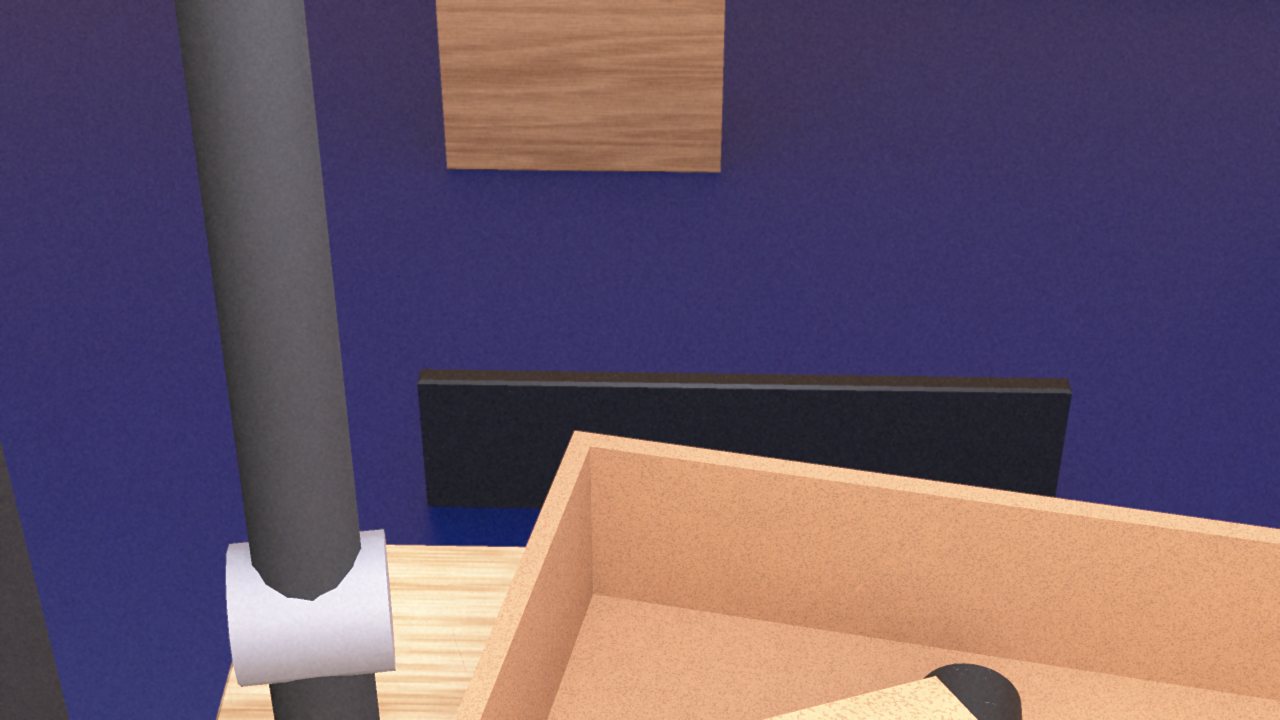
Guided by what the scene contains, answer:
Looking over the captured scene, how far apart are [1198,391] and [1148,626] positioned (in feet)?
5.627

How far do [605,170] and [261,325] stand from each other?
8.083 feet

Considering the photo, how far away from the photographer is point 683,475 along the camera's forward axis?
1.126 meters

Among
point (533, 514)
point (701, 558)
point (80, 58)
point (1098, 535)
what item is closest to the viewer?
point (1098, 535)

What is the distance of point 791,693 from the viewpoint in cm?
112.8

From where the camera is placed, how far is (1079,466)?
2.609 m

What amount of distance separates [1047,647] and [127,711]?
4.612 ft

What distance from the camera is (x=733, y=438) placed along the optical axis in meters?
2.457

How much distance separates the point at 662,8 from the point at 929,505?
6.845ft

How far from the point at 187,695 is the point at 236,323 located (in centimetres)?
154.7

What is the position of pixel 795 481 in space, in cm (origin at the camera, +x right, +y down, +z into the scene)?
(9.0, 7.0, 111.0)

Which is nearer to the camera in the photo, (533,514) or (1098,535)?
(1098,535)

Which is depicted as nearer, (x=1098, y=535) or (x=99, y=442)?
(x=1098, y=535)

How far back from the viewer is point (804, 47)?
3.638m

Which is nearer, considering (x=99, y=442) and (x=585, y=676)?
(x=585, y=676)

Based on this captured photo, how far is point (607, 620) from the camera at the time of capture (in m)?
1.178

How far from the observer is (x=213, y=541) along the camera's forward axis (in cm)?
248.5

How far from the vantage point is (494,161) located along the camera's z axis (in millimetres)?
3249

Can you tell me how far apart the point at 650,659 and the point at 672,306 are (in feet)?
5.889

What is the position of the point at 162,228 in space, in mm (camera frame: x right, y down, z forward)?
(-773, -213, 3111)

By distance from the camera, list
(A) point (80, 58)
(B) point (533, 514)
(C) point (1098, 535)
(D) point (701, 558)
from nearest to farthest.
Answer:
(C) point (1098, 535)
(D) point (701, 558)
(B) point (533, 514)
(A) point (80, 58)

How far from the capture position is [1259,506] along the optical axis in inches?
100.02

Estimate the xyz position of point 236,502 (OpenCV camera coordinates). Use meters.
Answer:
(-0.535, 0.189, 2.549)
